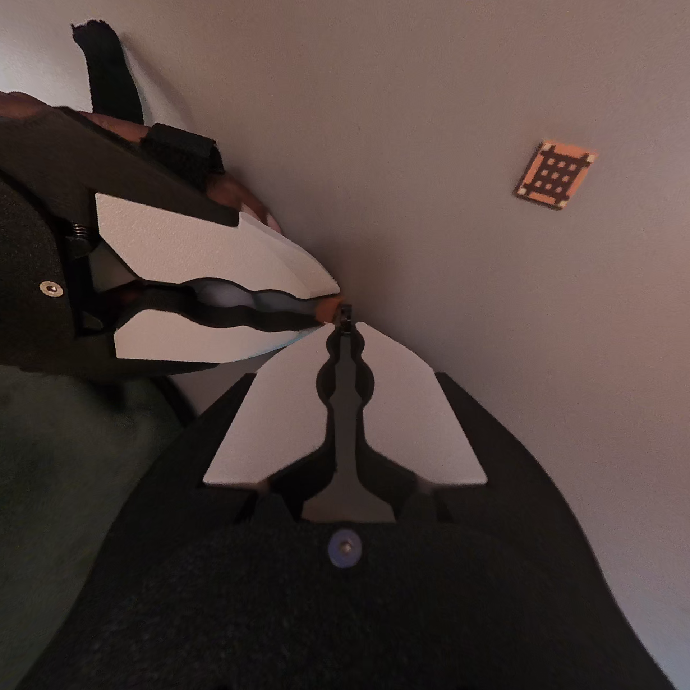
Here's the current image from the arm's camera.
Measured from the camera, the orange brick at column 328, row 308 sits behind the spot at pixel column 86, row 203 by 5.8 cm.
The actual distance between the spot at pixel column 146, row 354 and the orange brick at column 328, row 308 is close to 8.3 cm.
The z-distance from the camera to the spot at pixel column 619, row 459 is 11.5 cm.
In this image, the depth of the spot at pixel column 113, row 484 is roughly 19.3 cm.
